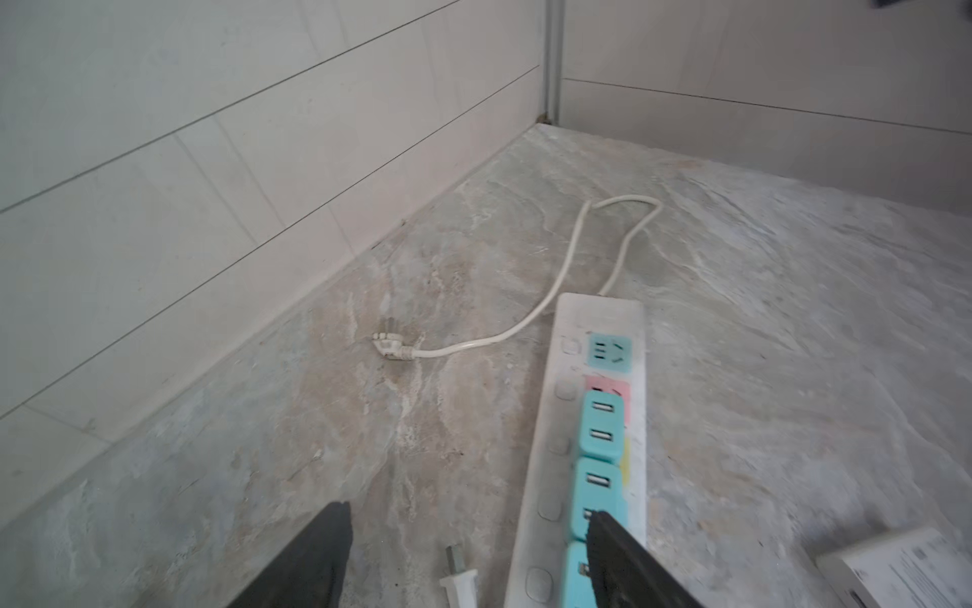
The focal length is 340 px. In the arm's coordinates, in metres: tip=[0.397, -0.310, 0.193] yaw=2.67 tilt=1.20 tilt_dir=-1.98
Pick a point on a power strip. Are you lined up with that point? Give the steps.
Power strip: pixel (595, 321)
Spot straight below the gripper: (511, 583)
Gap right in the image: about 0.092 m
Gap up in the image: about 0.180 m
Image right, in the arm's axes = (cos(yaw), sin(yaw)) = (cos(2.67), sin(2.67)) = (-0.891, 0.454)
Image up, in the arm's axes = (-sin(yaw), cos(yaw)) = (-0.454, -0.891)
Move = gap right * image right + gap up * image up = 0.092 * (-0.891, 0.454) + 0.180 * (-0.454, -0.891) = (-0.164, -0.119) m
New position = tip + move = (0.397, -0.310) + (-0.164, -0.119) = (0.233, -0.429) m
Length of the move = sqrt((-0.164)^2 + (-0.119)^2) = 0.203 m
Lined up (within 0.02 m)? 0.203 >= 0.02, so no
